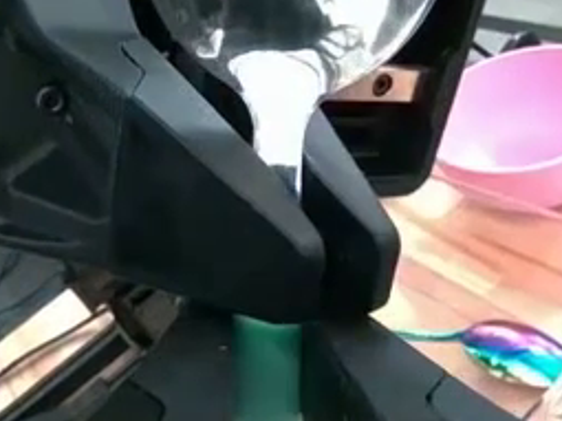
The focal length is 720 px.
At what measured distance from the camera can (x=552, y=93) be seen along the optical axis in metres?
0.592

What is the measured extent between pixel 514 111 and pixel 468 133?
0.043m

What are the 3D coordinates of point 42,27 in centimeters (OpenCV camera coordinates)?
(-3.4, -2.6, 9.9)

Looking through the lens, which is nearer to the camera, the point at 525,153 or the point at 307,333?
the point at 307,333

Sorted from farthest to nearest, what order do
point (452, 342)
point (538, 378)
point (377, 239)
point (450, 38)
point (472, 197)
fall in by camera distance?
point (472, 197)
point (452, 342)
point (538, 378)
point (450, 38)
point (377, 239)

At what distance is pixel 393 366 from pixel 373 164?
0.114m

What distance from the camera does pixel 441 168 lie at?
0.559 meters

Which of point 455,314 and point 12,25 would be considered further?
point 455,314

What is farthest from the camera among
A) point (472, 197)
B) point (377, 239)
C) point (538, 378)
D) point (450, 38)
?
point (472, 197)

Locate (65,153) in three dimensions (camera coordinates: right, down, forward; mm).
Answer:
(-36, -9, 115)

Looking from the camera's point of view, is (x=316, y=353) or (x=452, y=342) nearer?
(x=316, y=353)

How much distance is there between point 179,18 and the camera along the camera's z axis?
0.099 meters

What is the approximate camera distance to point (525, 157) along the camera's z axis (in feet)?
1.951

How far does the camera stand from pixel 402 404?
0.072m

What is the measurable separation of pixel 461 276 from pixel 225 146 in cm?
47.5

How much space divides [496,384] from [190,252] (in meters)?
0.409

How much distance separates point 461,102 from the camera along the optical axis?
1.989ft

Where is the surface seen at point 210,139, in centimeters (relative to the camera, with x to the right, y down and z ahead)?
(-0.9, -0.9, 9.2)

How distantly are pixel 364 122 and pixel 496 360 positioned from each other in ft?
1.035

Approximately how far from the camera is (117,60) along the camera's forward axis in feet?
0.325

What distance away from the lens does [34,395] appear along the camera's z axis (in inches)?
23.04

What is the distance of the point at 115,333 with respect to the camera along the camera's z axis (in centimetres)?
60.3
